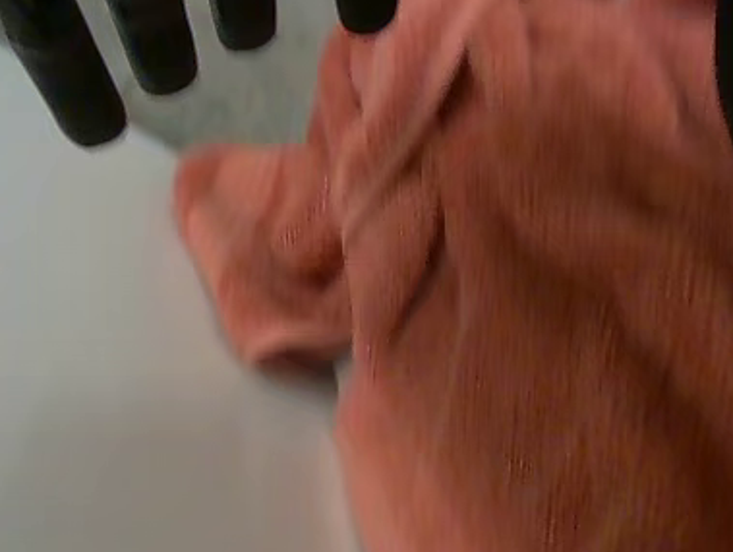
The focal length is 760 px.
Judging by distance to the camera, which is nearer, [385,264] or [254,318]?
[385,264]

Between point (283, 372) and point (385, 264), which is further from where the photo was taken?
point (283, 372)

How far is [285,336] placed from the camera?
0.952 feet

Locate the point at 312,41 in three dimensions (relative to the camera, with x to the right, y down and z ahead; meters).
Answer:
(-0.038, -0.163, 0.538)

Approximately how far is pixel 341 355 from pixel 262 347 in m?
0.039

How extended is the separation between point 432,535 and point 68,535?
0.091 m

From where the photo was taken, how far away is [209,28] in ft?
1.703

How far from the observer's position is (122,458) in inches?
8.44

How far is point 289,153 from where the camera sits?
43.6 centimetres

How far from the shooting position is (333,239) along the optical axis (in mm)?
344

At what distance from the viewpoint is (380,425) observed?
0.796ft

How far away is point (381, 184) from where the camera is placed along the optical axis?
0.813 feet

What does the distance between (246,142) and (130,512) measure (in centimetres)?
39.2

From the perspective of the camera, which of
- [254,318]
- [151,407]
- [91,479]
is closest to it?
[91,479]

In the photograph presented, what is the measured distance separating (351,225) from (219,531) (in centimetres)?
11.0

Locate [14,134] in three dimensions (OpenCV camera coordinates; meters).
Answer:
(-0.169, -0.068, 0.369)

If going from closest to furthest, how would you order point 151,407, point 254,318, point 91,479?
point 91,479
point 151,407
point 254,318

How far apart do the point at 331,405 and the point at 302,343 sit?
38 mm

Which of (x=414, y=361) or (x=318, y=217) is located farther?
(x=318, y=217)

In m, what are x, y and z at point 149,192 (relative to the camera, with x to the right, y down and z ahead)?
(-0.119, -0.045, 0.421)

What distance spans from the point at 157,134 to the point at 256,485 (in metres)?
0.360

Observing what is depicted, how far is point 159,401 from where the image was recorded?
0.812 ft

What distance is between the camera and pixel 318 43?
1.766 ft
